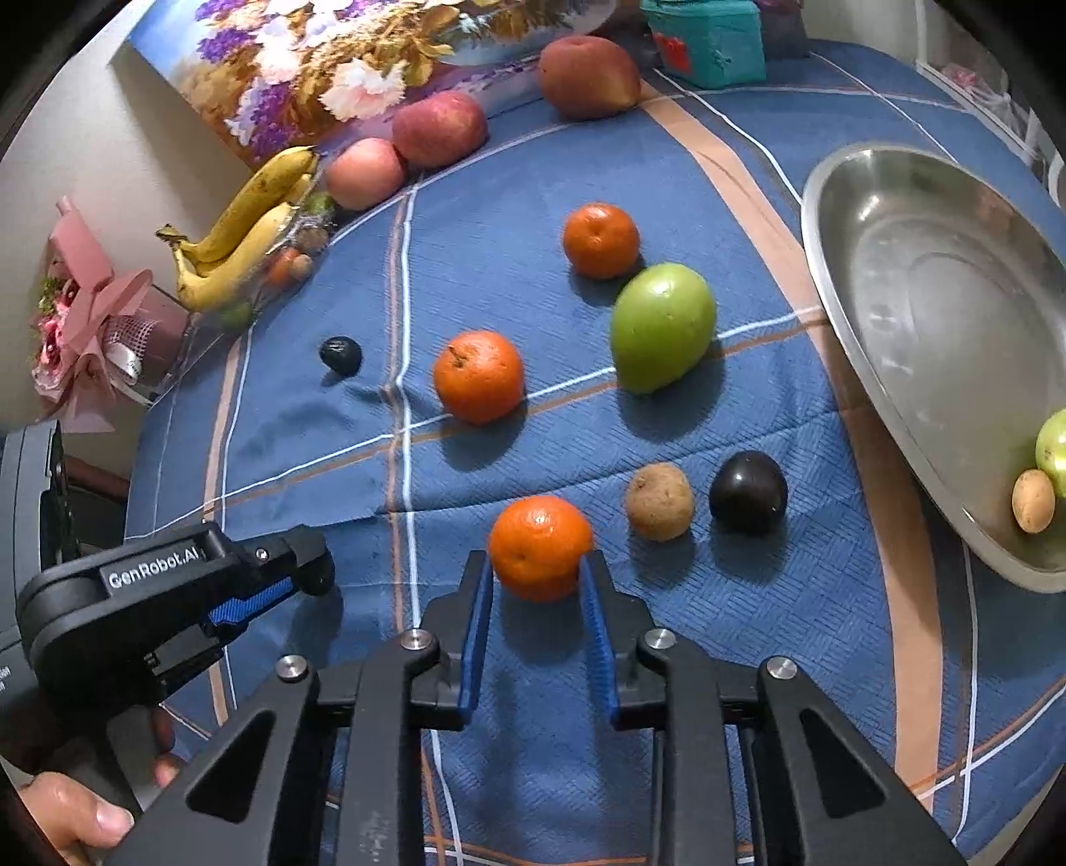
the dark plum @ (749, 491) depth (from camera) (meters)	0.117
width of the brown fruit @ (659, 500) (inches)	0.9
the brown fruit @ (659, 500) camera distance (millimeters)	127
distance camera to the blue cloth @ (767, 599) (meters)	0.120
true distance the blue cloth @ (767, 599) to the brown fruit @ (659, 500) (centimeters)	5.5
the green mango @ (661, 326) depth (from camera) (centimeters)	13.2
